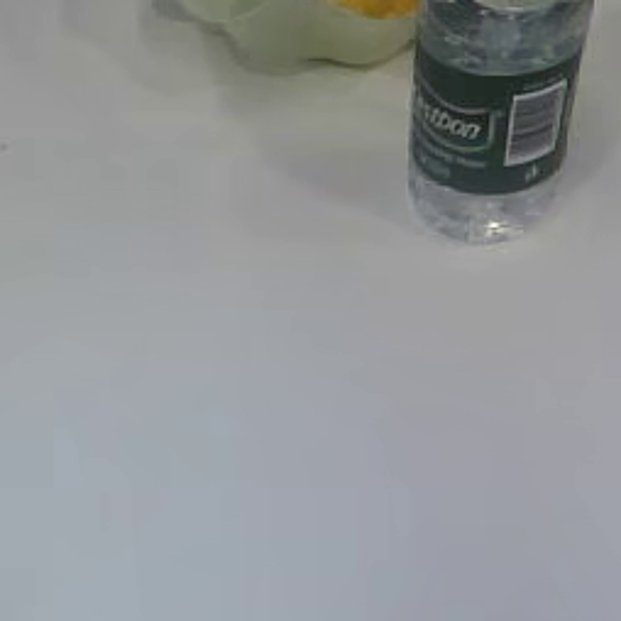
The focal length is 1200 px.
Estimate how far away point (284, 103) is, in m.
0.539
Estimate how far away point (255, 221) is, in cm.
49.3
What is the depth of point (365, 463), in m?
0.413
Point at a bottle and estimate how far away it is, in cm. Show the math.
Pixel: (495, 62)
Opposite edges: (417, 41), (580, 57)
Span in pixels = sqrt((580 - 417)^2 + (57 - 41)^2) = 164 px
Actual span ≈ 5.6 cm
Depth = focal length * actual span / span in pixels = 1200 * 5.6 / 164 = 41.0 cm
